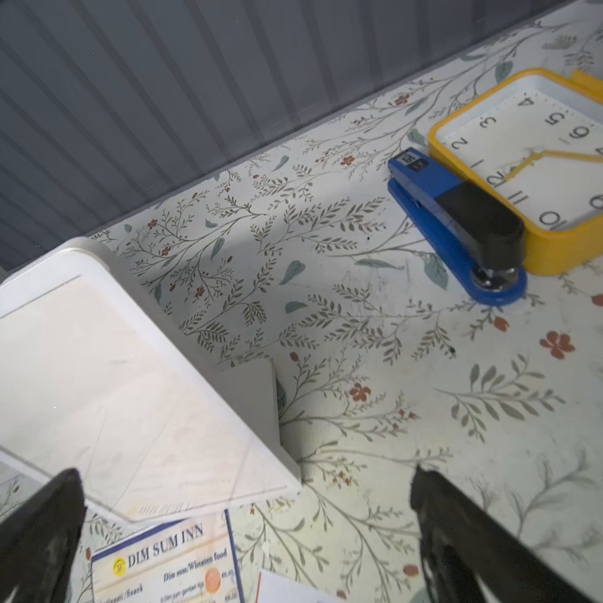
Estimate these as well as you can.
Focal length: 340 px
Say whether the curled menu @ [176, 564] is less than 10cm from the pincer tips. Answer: No.
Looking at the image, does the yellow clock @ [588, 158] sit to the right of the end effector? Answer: Yes.
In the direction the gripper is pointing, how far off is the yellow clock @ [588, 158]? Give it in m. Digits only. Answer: 0.188
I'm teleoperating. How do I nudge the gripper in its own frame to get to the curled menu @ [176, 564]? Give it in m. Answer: left: 0.062, down: 0.207, forward: 0.087
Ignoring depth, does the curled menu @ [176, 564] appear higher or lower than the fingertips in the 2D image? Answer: Lower.
